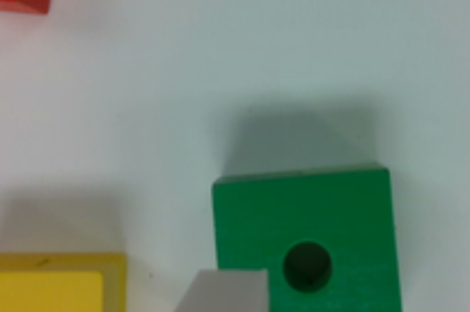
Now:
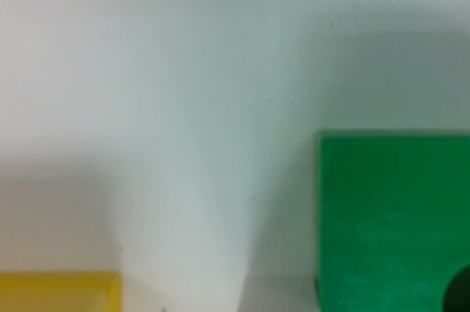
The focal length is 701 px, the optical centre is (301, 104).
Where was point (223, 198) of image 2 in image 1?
[185, 210]
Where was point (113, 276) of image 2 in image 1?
[121, 254]
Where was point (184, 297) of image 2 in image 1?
[163, 267]
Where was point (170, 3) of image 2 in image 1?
[155, 97]
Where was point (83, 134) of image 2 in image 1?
[105, 172]
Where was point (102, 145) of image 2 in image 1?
[115, 179]
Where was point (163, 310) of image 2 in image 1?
[151, 275]
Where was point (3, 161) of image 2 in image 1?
[58, 189]
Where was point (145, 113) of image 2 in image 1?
[140, 160]
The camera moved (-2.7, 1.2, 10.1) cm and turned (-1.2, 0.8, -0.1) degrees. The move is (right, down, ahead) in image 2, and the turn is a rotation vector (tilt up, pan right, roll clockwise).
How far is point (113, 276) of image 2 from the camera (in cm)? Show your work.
Same point in image 1: (121, 254)
Lens distortion: small
Without the rotation = (121, 254) rotated by (1.2, -0.8, 0.1) degrees = (111, 239)
Parallax in y = 239 - 276 = -37 px
Pixels from centre = 239 - 104 = 135 px
Depth = (focal length * move down - pixels from centre * move ahead) / parallax = (701 * 1.2 - 135 * 10.1) / (-37) = (841.2 - 1363.5) / (-37) = -522.3 / (-37) = 14.1 cm
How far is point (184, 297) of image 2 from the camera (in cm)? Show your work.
Same point in image 1: (163, 267)
Lens distortion: small
Without the rotation = (163, 267) rotated by (1.2, -0.8, 0.1) degrees = (153, 252)
Parallax in y = 252 - 297 = -45 px
Pixels from centre = 252 - 104 = 148 px
Depth = (focal length * move down - pixels from centre * move ahead) / parallax = (701 * 1.2 - 148 * 10.1) / (-45) = (841.2 - 1494.8) / (-45) = -653.6 / (-45) = 14.5 cm
